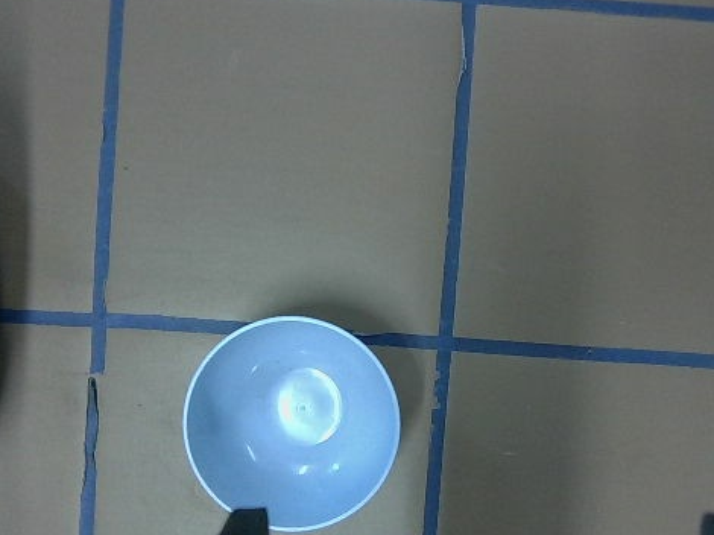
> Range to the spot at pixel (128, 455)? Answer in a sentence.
The camera is separated from the spot at pixel (128, 455) by 510 mm.
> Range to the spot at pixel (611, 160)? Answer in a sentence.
The camera is separated from the spot at pixel (611, 160) by 481 mm.
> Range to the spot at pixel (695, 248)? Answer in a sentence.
The camera is separated from the spot at pixel (695, 248) by 476 mm.
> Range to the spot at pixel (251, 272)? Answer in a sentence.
The camera is separated from the spot at pixel (251, 272) by 503 mm.
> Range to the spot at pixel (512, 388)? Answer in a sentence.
The camera is separated from the spot at pixel (512, 388) by 488 mm.
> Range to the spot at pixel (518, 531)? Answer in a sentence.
The camera is separated from the spot at pixel (518, 531) by 487 mm.
